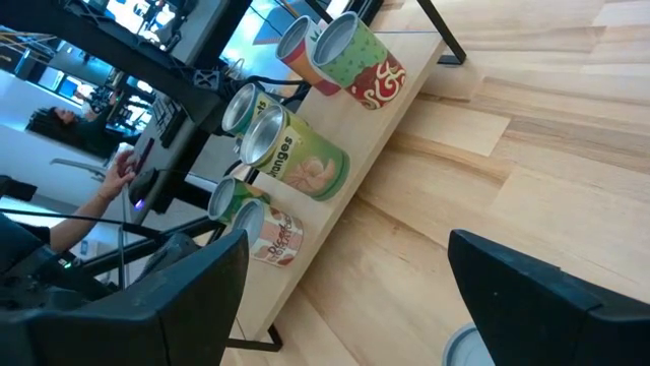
Operator: nearer the camera? the surface at [213, 90] or the surface at [291, 129]
Robot: the surface at [291, 129]
Operator: Is the separation between the surface at [394, 83] and the camera under 74 centimetres?
Robot: yes
Operator: Next, the distance between the surface at [213, 90] and the surface at [165, 282].
Robot: 42.8 centimetres
